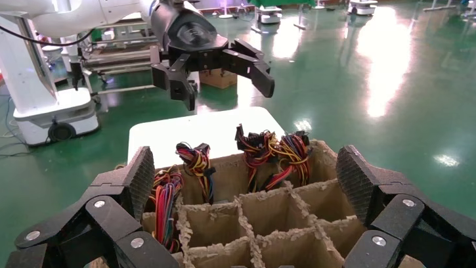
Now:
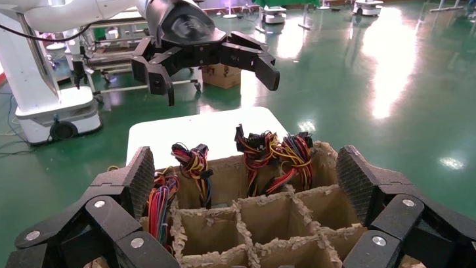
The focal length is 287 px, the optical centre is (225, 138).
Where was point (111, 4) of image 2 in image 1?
[116, 10]
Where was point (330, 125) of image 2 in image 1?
[326, 124]
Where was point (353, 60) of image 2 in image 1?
[348, 59]
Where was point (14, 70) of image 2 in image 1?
[11, 72]
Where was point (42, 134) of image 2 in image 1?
[40, 136]
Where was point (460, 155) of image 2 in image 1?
[454, 152]
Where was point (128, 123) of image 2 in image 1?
[126, 123]
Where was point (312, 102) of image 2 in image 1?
[308, 102]
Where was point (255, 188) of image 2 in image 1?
[255, 185]
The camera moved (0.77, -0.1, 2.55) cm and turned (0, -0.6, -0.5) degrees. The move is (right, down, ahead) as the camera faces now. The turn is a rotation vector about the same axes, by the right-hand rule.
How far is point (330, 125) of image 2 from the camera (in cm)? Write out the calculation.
Same point in image 1: (326, 124)
Lens distortion: small
With the camera's turn undone = (326, 124) rotated by (0, 0.6, 0.5) degrees = (330, 125)
Parallax in x = 330 - 330 = 0 px, too small to triangulate
Depth by eye: about 268.7 cm
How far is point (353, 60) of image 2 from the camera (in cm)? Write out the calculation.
Same point in image 1: (348, 59)
Lens distortion: small
With the camera's turn undone = (348, 59) rotated by (0, 0.6, 0.5) degrees = (352, 60)
Parallax in x = 352 - 353 = -1 px, too small to triangulate
Depth by eye: about 417.8 cm
